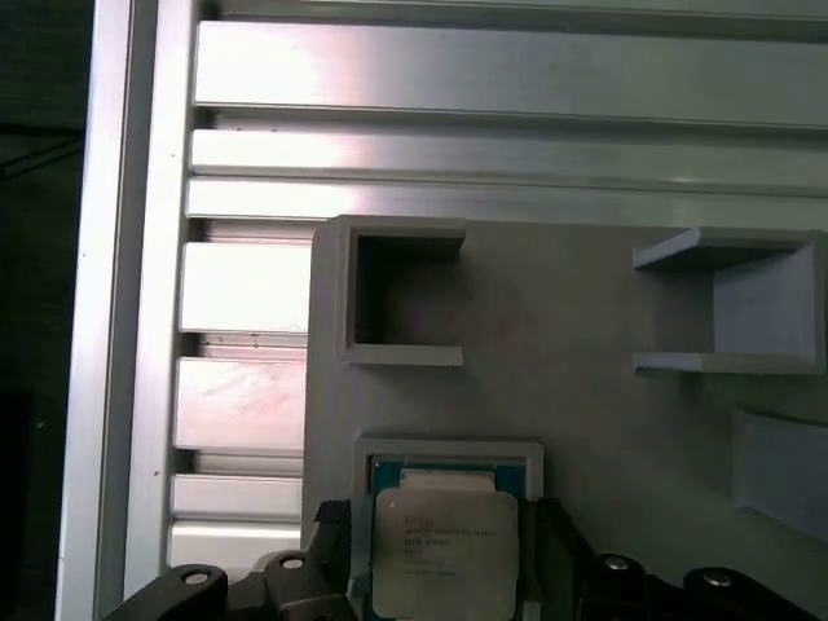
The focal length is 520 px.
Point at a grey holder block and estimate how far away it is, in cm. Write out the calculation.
Pixel: (766, 272)
Endpoints: (729, 229), (729, 371)
Apparent size = 371 - 229 = 142 px
Actual size ≈ 3.7 cm
Depth = focal length · actual size / apparent size = 520 · 3.7 / 142 = 13.5 cm
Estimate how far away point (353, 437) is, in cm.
16.7
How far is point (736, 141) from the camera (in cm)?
18.2
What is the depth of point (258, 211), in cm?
18.0
